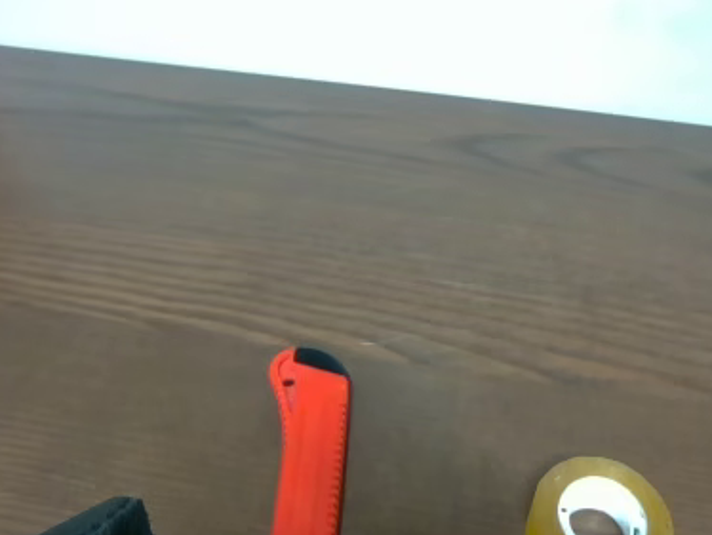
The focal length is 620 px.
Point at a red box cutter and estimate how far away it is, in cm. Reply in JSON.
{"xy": [309, 379], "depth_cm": 28.2}
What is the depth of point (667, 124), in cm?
55.7
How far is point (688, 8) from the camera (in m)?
0.493
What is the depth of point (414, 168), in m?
0.467
